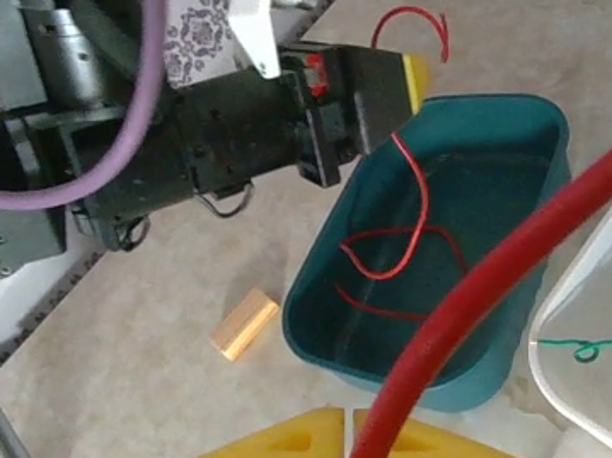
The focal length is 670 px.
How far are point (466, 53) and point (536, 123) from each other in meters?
0.189

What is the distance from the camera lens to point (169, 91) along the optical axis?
1.019 ft

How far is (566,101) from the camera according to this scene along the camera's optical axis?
0.557 meters

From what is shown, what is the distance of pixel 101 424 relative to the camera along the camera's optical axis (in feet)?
1.994

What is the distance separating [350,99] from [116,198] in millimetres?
127

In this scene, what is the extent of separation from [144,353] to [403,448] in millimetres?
588

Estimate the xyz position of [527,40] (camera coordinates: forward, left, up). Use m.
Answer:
(0.631, -0.215, 0.184)

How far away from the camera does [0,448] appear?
2.146 ft

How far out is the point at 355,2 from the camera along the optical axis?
0.839 meters

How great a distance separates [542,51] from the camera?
1.995ft

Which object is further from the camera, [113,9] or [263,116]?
[263,116]

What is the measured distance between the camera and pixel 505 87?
605 mm

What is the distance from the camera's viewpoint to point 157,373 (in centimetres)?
61.2

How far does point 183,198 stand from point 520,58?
1.364 ft

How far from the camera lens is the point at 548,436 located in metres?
0.405

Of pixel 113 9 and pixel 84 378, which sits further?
pixel 84 378

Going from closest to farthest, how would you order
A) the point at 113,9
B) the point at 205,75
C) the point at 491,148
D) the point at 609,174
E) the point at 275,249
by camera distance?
1. the point at 609,174
2. the point at 113,9
3. the point at 491,148
4. the point at 275,249
5. the point at 205,75

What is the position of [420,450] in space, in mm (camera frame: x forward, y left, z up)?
(78, -13, -25)

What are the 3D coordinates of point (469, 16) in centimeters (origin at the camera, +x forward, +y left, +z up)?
(70.2, -17.6, 22.9)

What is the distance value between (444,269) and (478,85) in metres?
0.209

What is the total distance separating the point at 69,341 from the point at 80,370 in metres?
0.051

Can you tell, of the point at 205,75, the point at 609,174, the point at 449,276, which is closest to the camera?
the point at 609,174

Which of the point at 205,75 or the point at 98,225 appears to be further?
the point at 205,75
